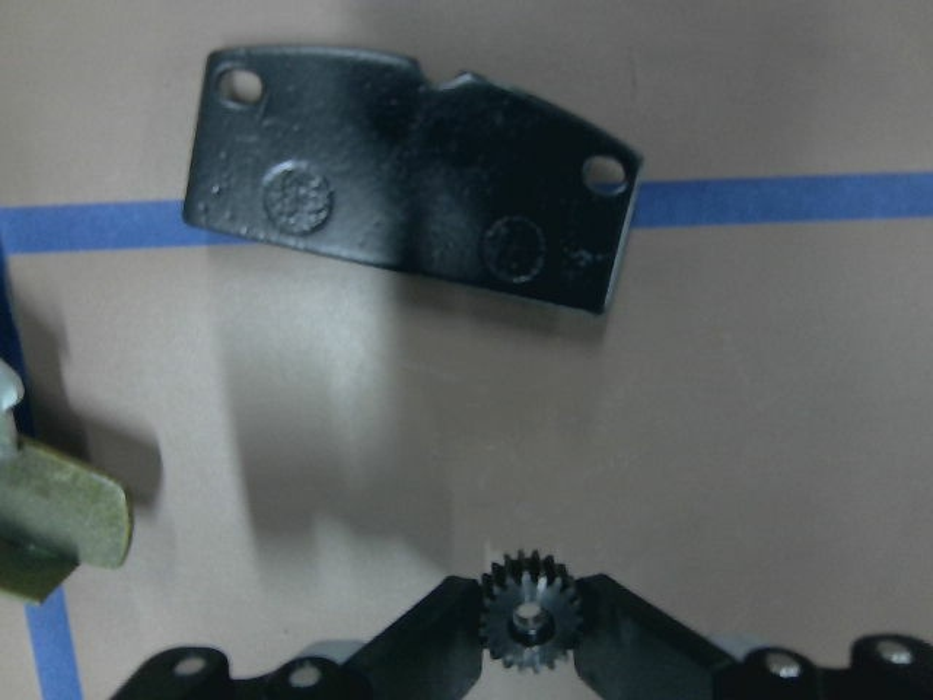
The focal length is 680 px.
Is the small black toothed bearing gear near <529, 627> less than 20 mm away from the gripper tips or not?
Nope.
